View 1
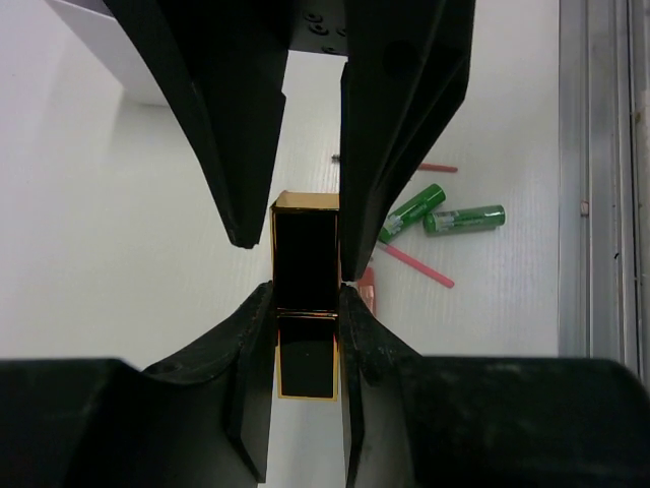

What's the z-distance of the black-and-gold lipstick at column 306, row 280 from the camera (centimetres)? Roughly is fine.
13 cm
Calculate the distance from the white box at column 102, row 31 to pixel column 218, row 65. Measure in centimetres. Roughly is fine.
25 cm
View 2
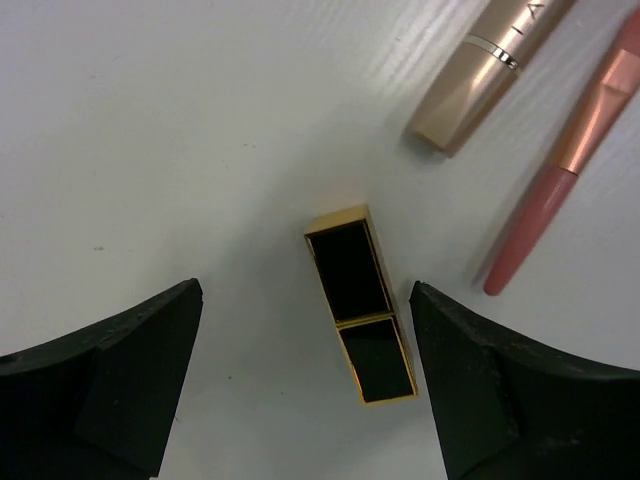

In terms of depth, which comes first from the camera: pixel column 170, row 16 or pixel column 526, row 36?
Pixel column 526, row 36
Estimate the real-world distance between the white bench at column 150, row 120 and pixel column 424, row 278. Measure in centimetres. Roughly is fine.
13 cm
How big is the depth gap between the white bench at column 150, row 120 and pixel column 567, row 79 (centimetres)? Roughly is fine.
2 cm
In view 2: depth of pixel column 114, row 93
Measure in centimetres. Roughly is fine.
15 cm
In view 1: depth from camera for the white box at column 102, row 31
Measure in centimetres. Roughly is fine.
30 cm
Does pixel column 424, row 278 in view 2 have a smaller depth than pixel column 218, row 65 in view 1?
No
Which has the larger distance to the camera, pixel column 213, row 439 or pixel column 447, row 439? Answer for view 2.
Pixel column 213, row 439
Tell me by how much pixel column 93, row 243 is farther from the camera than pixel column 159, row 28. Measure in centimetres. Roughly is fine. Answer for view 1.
27 cm
